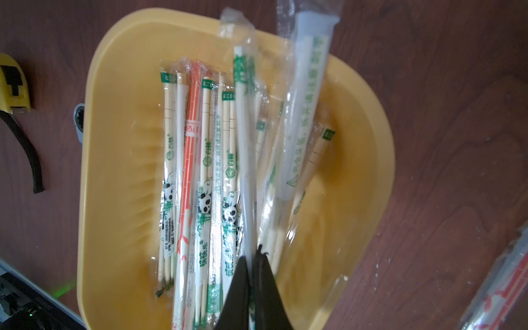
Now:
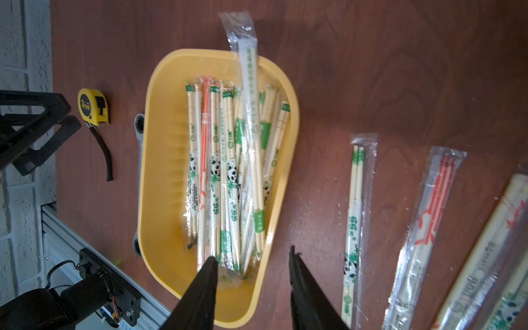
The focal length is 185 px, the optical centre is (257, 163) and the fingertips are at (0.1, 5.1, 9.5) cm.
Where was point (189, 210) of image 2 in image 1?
[161, 250]
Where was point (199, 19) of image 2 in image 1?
out of view
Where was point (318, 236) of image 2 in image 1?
[342, 299]
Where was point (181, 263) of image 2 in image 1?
[147, 318]
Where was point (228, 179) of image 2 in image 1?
[223, 219]
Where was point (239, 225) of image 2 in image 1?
[234, 280]
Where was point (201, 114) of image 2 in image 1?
[185, 121]
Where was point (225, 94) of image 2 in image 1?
[227, 96]
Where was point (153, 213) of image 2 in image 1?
[103, 257]
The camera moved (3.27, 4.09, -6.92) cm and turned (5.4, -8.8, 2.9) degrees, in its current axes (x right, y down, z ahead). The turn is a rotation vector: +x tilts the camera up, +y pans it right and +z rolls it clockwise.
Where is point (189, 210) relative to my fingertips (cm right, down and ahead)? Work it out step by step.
Match in image 1: (161, 250)
Lens distortion: small
With the camera's turn undone = (161, 250) rotated by (-5.4, 8.8, -2.9) degrees = (196, 270)
Parallax in y = 270 − 210 = 60 px
Pixels from centre = 270 − 163 = 107 px
Depth = (focal length × move down − pixels from centre × move ahead) ÷ parallax = (185 × 4.09 − 107 × (-6.92)) ÷ 60 = (756.65 − (-740.44)) ÷ 60 = 1497.09 ÷ 60 = 25.0 cm
Right of the camera ≈ -9.2 cm
Down from the camera ≈ 5.9 cm
Offset = (right, down, depth) − fingertips = (-9.2, 5.9, 25.0) − (0.1, 5.1, 9.5) = (-9.3, 0.8, 15.5) cm
If I closed now, would that point be between the fingertips? no
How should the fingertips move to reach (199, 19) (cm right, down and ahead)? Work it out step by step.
Match in image 1: out of view, so can't triangulate
Depth ≈ 22.9 cm
Right of the camera ≈ -7.2 cm
Down from the camera ≈ -16.6 cm
Offset = (right, down, depth) − fingertips = (-7.2, -16.6, 22.9) − (0.1, 5.1, 9.5) = (-7.3, -21.7, 13.4) cm
If I closed now, would that point be between the fingertips? no
